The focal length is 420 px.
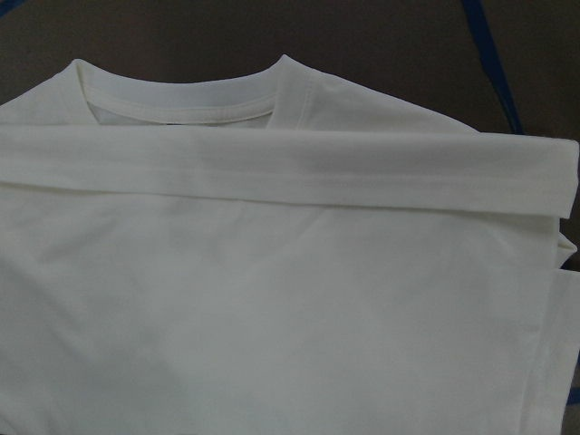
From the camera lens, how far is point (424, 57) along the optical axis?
0.825 ft

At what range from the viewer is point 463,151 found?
252 mm

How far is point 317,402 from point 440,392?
82mm

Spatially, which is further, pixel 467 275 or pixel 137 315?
pixel 137 315

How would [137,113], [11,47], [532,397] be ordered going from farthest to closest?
[11,47], [137,113], [532,397]

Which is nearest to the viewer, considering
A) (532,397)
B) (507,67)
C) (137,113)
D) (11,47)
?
(507,67)

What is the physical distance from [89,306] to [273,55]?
238 mm

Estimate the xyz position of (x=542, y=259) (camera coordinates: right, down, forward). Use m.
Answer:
(0.154, 0.027, 0.257)

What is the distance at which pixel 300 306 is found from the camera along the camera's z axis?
287 millimetres

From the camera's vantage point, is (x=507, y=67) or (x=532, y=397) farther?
(x=532, y=397)

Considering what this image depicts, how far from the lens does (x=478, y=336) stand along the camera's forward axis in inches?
10.56

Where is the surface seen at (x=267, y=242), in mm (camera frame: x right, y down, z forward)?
(-16, 18, 291)

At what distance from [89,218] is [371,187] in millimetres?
211

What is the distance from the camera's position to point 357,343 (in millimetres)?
281

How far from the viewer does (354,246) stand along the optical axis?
0.279 meters

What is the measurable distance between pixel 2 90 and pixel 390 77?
0.297m

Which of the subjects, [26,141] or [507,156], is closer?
[507,156]

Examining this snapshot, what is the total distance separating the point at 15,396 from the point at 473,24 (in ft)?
1.478

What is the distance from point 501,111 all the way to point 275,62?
0.142 m

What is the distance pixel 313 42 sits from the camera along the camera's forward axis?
10.52 inches

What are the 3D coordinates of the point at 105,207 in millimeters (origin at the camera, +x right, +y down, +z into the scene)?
(-139, -7, 313)

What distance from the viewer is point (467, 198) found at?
0.261 m

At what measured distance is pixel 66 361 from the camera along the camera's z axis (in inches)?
13.57
